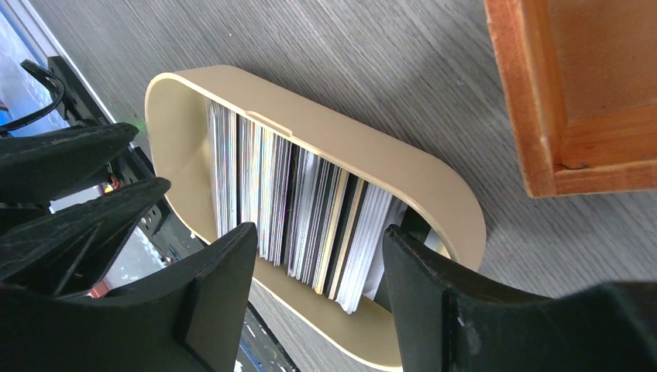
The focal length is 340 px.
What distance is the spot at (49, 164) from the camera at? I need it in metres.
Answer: 0.171 metres
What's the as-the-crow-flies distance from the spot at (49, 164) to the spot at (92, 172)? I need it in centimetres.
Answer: 2.5 centimetres
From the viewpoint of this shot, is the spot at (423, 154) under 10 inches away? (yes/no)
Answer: yes
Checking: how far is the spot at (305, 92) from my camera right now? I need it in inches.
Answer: 6.7 inches
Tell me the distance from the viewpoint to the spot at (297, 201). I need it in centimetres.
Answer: 15.6 centimetres
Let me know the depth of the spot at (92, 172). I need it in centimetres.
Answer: 19.6 centimetres
